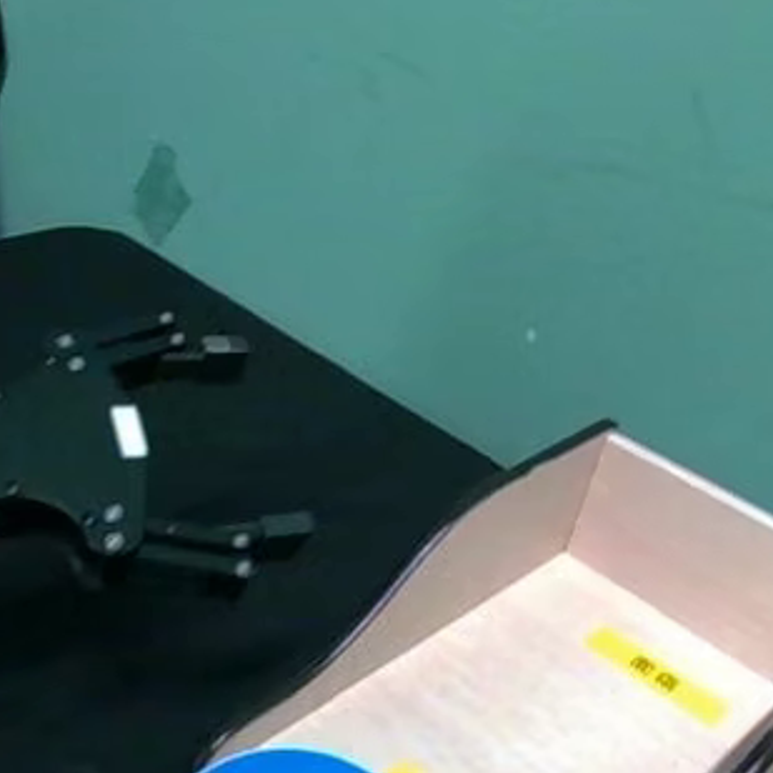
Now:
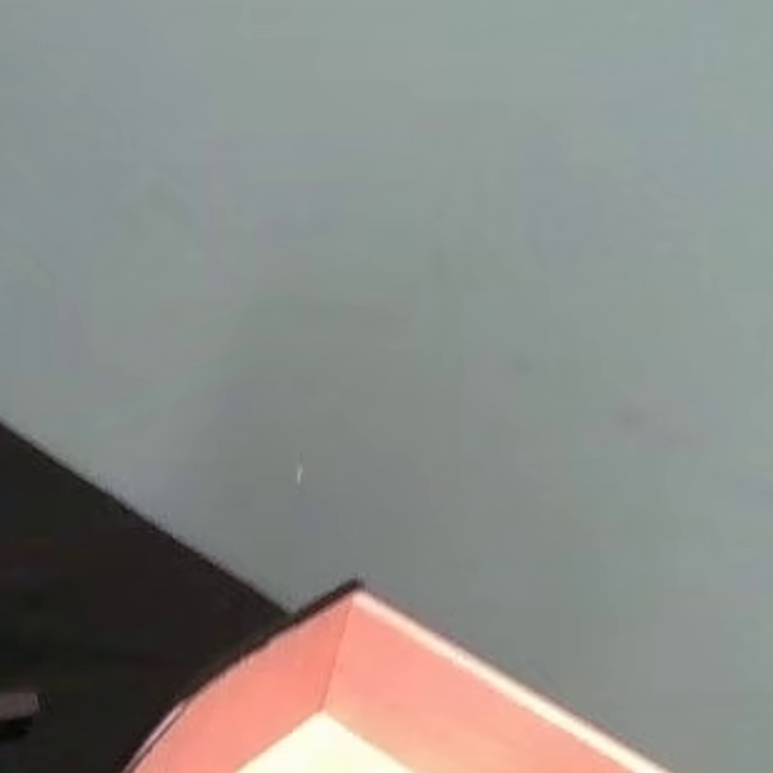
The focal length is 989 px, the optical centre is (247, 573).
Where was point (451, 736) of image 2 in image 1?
[703, 570]
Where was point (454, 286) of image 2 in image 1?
[712, 128]
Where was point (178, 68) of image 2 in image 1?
out of view
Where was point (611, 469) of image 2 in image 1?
out of view
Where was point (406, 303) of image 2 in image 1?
[658, 150]
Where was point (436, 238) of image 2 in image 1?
[696, 78]
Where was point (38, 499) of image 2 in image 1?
[267, 367]
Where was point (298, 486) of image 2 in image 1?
[530, 348]
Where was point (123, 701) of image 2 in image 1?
[358, 551]
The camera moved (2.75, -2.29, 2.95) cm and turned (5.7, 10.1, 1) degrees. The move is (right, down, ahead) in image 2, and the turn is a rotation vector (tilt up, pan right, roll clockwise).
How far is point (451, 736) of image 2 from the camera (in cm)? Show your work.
Same point in image 1: (703, 570)
Lens distortion: small
Corrected for the turn = (703, 570) rotated by (-5.7, -10.1, -1) degrees = (508, 660)
Parallax in y = 660 − 736 = -76 px
Pixels from centre = 660 − 573 = 87 px
Depth = (focal length × move down − pixels from centre × move ahead) / parallax = (989 × (-2.29) − 87 × 2.95) / (-76) = (-2264.81 − 256.65) / (-76) = -2521.46 / (-76) = 33.2 cm
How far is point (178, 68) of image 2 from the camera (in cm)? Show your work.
Same point in image 1: out of view, so can't triangulate
Estimated depth ≈ 49.4 cm
